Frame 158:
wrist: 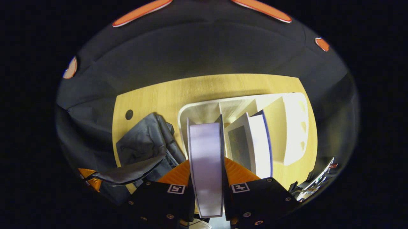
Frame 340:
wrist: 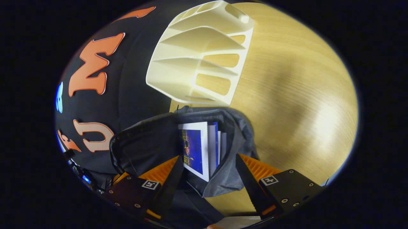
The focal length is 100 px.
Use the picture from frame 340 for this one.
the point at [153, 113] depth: 20.9 inches.
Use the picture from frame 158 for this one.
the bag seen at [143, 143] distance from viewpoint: 12.3 inches.
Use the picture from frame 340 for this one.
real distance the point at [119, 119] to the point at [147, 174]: 19.6 inches.
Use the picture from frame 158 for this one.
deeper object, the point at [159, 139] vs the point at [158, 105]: The point at [158, 105].
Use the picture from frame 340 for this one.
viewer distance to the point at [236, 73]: 8.4 inches.
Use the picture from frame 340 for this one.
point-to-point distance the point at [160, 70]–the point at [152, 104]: 11.5 inches.
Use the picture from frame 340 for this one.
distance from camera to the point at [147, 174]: 3.3 inches.
